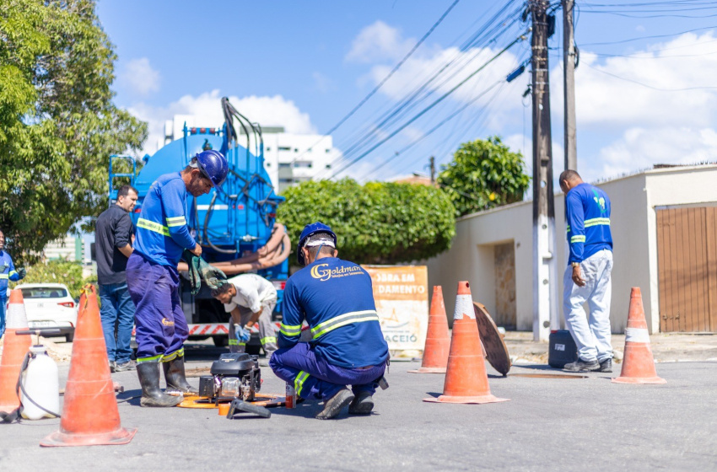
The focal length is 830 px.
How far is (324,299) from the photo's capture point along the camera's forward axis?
18.6 feet

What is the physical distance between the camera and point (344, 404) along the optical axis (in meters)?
5.61

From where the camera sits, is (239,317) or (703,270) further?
(703,270)

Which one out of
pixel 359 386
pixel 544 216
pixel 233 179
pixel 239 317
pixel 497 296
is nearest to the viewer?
pixel 359 386

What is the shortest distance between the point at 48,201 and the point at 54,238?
90.2 inches

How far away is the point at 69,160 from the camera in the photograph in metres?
20.8

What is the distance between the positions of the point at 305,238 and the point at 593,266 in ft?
13.2

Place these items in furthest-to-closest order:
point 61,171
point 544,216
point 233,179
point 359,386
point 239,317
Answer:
point 61,171, point 544,216, point 233,179, point 239,317, point 359,386

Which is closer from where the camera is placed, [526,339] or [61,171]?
[526,339]

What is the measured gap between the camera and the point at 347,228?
2516 centimetres

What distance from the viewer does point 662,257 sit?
50.5ft

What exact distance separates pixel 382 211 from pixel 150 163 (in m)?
14.1

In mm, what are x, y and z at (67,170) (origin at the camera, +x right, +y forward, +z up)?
(-6501, 18500, 1458)

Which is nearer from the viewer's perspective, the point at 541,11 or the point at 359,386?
the point at 359,386

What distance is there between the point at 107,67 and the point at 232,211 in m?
12.2

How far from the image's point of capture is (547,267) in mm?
14273

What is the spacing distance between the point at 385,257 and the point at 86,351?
22166mm

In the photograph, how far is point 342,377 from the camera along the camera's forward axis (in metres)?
5.61

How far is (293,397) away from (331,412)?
65 cm

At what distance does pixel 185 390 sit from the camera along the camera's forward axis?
696cm

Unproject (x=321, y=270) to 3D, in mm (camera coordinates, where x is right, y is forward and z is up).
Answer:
(-256, 5777, -238)

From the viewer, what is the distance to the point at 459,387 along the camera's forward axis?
6488mm

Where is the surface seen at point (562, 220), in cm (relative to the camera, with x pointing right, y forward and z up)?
(472, 1920, 36)
